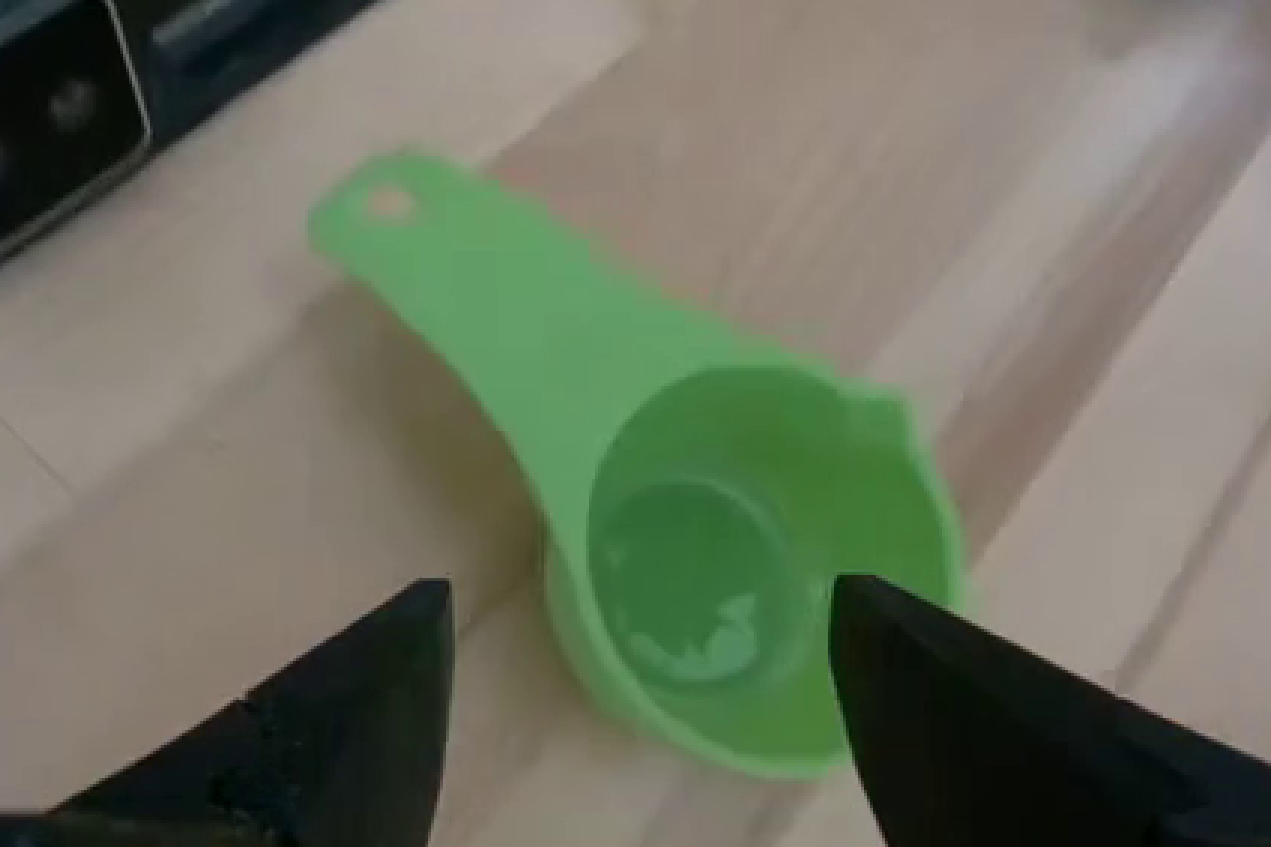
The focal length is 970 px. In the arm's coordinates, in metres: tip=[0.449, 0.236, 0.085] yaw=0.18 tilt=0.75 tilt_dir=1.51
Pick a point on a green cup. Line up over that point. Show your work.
Green cup: at (731, 471)
Where the gripper would land: (505, 694)
Offset right in the image ≈ 0.045 m
Offset up in the image ≈ 0.046 m
Image right, in the arm's axes = (cos(yaw), sin(yaw)) = (cos(0.18), sin(0.18)) = (0.984, 0.179)
Image up, in the arm's axes = (-sin(yaw), cos(yaw)) = (-0.179, 0.984)
Move = offset right × image right + offset up × image up = 0.045 × (0.984, 0.179) + 0.046 × (-0.179, 0.984) = (0.036, 0.053) m
Goal = tip + move = (0.449, 0.236) + (0.036, 0.053) = (0.485, 0.289) m
Distance to move = √(0.036² + 0.053²) = 0.064 m
Lined up already (within 0.02 m)? 0.064 ≥ 0.02, so no
